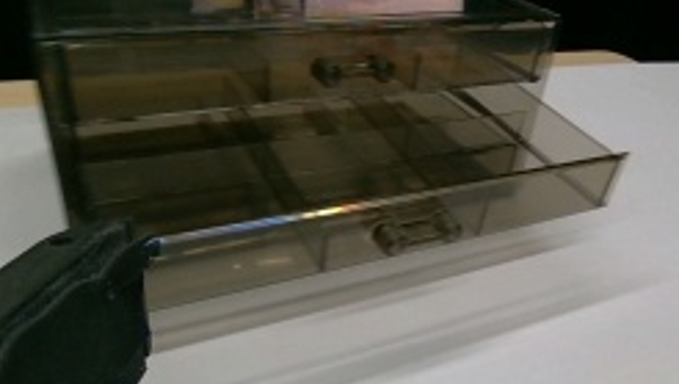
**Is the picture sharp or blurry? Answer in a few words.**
Somewhat blurry and grainy.

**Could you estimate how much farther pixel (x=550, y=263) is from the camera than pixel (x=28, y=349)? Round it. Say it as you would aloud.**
twenty-three centimetres

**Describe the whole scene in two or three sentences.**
A smoky, see-through drawer unit stands on a white surface, with its lower visible drawer pulled open and the one above it closed. The open drawer has dividers inside and looks empty. A black gripper finger reaches in from the lower left, near the corner of the open drawer, and the background is dark.

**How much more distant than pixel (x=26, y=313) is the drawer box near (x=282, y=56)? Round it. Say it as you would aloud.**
eighteen centimetres

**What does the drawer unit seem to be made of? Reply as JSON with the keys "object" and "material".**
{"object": "drawer unit", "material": "tinted see-through plastic, probably acrylic"}

